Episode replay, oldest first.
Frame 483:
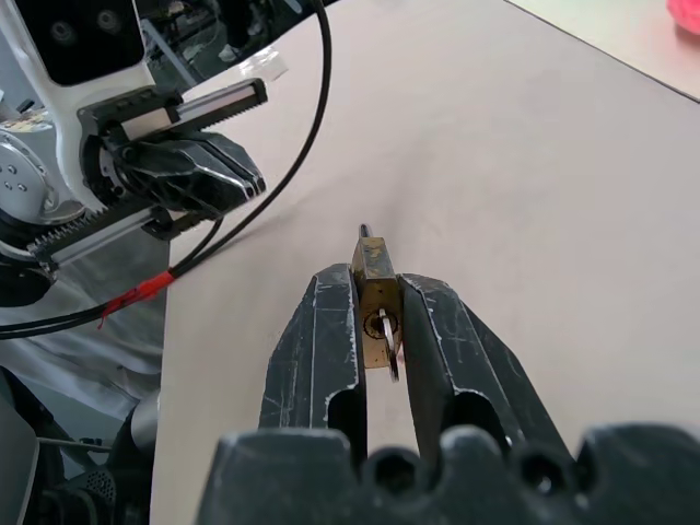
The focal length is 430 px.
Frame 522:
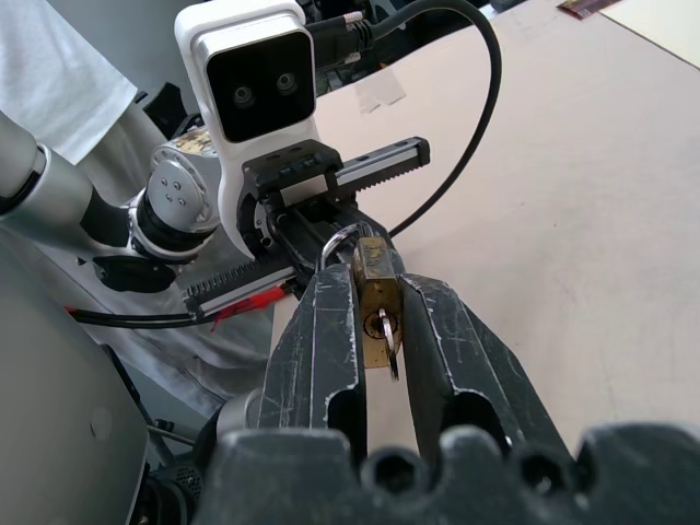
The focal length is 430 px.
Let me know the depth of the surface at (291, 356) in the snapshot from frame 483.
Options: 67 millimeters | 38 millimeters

67 millimeters

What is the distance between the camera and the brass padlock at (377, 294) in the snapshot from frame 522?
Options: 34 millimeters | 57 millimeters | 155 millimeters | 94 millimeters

94 millimeters

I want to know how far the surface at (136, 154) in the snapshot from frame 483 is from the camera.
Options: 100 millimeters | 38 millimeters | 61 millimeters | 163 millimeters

163 millimeters

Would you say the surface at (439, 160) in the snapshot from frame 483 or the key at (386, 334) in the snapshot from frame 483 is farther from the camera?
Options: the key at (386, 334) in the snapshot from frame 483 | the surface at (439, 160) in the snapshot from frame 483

the surface at (439, 160) in the snapshot from frame 483

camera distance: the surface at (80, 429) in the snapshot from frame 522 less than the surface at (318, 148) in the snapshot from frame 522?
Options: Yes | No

No

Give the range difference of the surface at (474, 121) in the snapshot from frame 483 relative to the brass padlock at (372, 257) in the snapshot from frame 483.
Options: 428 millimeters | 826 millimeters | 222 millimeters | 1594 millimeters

222 millimeters

